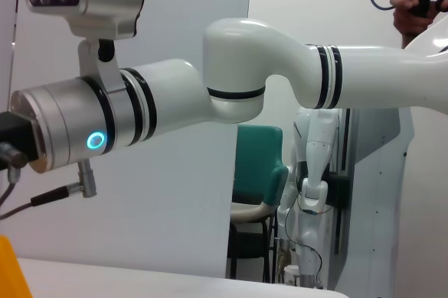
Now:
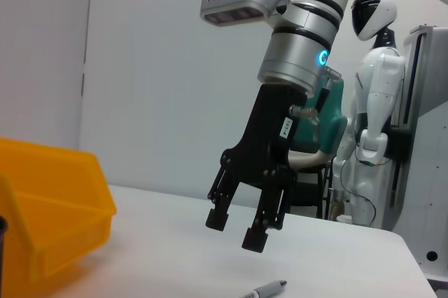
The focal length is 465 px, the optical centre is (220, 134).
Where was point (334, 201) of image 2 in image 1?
[280, 251]
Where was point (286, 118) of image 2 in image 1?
moved
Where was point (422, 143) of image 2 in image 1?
[360, 189]
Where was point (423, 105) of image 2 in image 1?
[358, 151]
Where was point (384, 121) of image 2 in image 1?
[323, 169]
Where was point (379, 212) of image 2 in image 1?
[325, 261]
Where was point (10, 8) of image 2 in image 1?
out of view
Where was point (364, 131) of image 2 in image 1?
[305, 179]
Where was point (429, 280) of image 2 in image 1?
out of view
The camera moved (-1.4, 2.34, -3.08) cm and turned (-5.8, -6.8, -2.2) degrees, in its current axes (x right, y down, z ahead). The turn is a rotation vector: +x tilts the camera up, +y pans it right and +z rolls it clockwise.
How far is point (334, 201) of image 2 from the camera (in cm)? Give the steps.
Same point in image 1: (280, 251)
Lens distortion: small
Corrected for the turn = (280, 251) rotated by (5.8, 6.8, 2.2) degrees = (332, 207)
Parallax in y = 207 - 201 = 6 px, too small to triangulate
Estimated depth: about 235.4 cm
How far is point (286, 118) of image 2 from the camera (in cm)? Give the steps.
Same point in image 1: it moved, so can't triangulate
Estimated depth: about 46.2 cm
